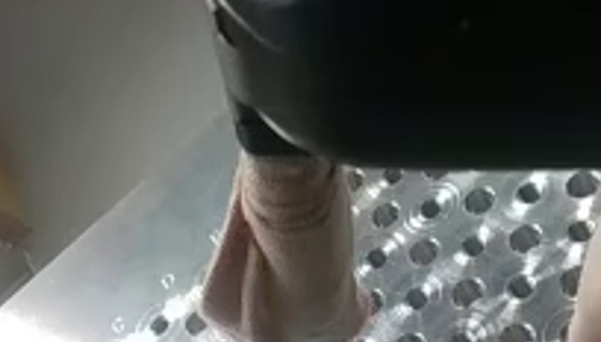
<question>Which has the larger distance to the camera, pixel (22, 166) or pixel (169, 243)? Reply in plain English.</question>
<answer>Pixel (22, 166) is more distant.</answer>
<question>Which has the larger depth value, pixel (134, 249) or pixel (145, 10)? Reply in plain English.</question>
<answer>Pixel (145, 10) is farther.</answer>
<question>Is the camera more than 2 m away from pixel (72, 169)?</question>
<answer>nope</answer>
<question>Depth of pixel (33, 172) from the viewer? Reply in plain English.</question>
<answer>It's about 1.71 m away.</answer>
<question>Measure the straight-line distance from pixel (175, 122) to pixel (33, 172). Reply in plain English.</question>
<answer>0.31 m</answer>
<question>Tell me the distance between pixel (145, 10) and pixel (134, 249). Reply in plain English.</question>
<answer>Best guess: 1.63 m.</answer>
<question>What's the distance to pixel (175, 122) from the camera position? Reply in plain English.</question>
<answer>Maybe 1.58 m.</answer>
